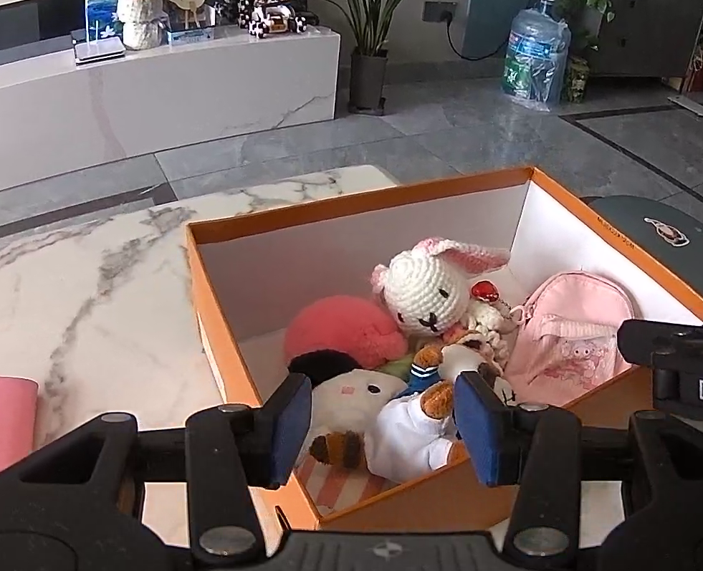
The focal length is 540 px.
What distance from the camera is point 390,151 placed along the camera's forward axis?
164.9 cm

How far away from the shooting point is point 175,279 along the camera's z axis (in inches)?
18.55

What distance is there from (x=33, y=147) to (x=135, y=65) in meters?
0.379

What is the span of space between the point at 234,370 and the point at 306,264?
0.138 m

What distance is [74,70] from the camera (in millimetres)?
1243

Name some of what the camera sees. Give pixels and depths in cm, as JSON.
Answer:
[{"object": "marble table", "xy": [26, 281], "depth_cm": 44.7}]

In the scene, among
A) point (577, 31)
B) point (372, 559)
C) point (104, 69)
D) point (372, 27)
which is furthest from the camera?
point (577, 31)

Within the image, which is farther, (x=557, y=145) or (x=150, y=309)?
(x=557, y=145)

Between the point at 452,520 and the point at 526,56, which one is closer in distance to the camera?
the point at 452,520

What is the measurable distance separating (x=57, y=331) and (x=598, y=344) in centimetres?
42.6

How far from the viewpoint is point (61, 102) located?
50.18 inches

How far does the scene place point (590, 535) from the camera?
30.1cm

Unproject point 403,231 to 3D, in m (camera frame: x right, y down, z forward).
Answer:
(0.041, -0.043, 0.418)

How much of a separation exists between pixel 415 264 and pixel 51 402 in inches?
11.32

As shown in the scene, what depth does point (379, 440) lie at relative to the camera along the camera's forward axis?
251mm

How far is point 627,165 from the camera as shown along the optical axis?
1767 millimetres

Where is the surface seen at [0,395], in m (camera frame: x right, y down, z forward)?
(-0.255, 0.082, 0.321)

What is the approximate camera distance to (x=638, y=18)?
2.195 metres
